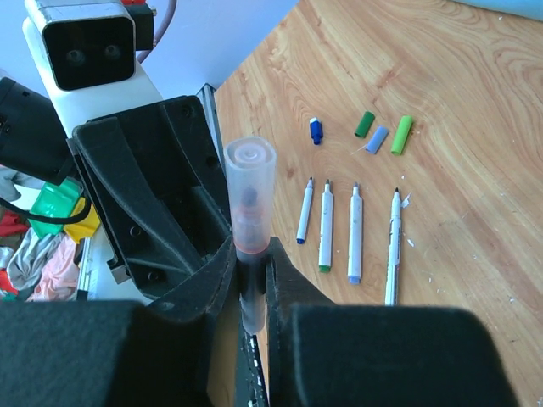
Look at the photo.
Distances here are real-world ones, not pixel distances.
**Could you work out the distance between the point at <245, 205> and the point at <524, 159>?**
28.2 cm

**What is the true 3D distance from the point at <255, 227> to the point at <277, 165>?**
39.5 cm

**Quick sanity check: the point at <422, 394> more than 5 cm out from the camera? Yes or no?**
No

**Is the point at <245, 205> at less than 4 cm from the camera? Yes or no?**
No

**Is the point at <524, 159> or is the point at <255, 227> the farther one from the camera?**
The point at <524, 159>

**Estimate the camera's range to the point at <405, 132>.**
34.6 cm

